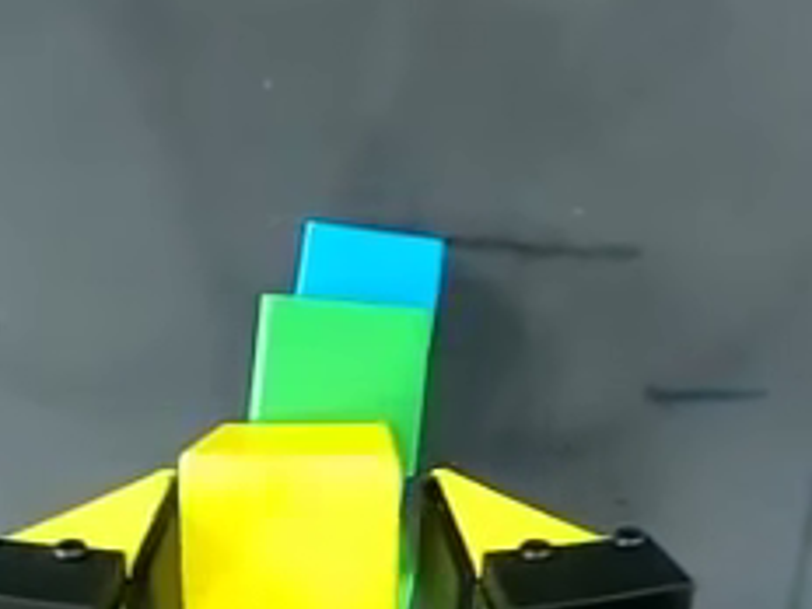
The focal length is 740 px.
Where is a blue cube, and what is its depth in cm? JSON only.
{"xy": [351, 264], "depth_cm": 15.8}
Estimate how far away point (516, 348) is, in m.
0.181
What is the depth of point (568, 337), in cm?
18.0
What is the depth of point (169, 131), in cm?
19.5
